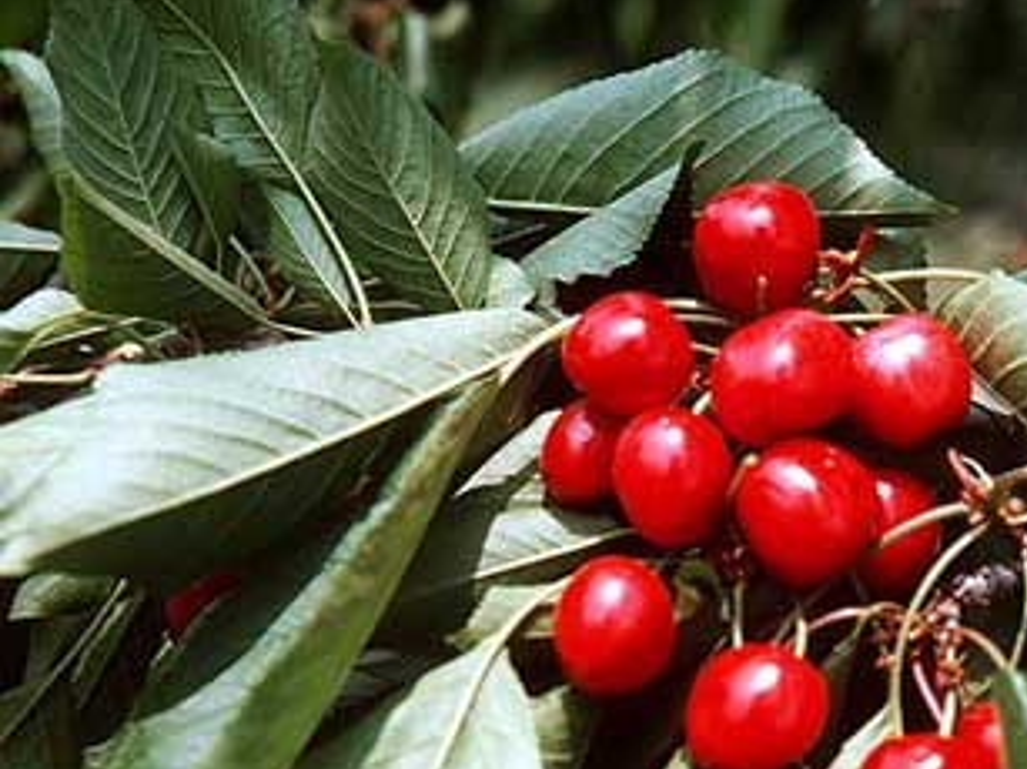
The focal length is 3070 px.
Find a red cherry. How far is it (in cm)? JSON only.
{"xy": [807, 509], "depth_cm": 46.5}
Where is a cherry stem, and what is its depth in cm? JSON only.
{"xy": [911, 620], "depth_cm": 47.3}
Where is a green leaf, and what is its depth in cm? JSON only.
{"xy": [239, 720], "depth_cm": 43.9}
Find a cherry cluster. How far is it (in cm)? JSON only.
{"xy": [764, 503], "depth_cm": 46.9}
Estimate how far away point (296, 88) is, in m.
0.53
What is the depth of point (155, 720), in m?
0.45
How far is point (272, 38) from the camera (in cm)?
52.4
